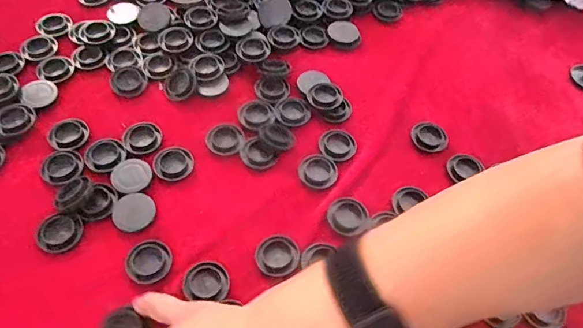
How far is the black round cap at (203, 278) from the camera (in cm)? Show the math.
Opposite edges: (182, 281), (230, 282)
True size ≈ 3.5 cm
Size in the image = sqrt((230 - 182)^2 + (282 - 281)^2) = 48 px
Focal length ≈ 450 px
Depth = focal length * true size / size in the image = 450 * 3.5 / 48 = 32.8 cm
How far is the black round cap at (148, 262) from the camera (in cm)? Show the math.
Opposite edges: (124, 262), (172, 262)
True size ≈ 3.6 cm
Size in the image = 172 - 124 = 48 px
Depth = focal length * true size / size in the image = 450 * 3.6 / 48 = 33.8 cm
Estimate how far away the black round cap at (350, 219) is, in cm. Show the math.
Opposite edges: (326, 217), (368, 217)
True size ≈ 3.5 cm
Size in the image = 368 - 326 = 42 px
Depth = focal length * true size / size in the image = 450 * 3.5 / 42 = 37.5 cm
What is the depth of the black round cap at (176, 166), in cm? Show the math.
Opposite edges: (152, 164), (194, 164)
True size ≈ 3.6 cm
Size in the image = 194 - 152 = 42 px
Depth = focal length * true size / size in the image = 450 * 3.6 / 42 = 38.6 cm
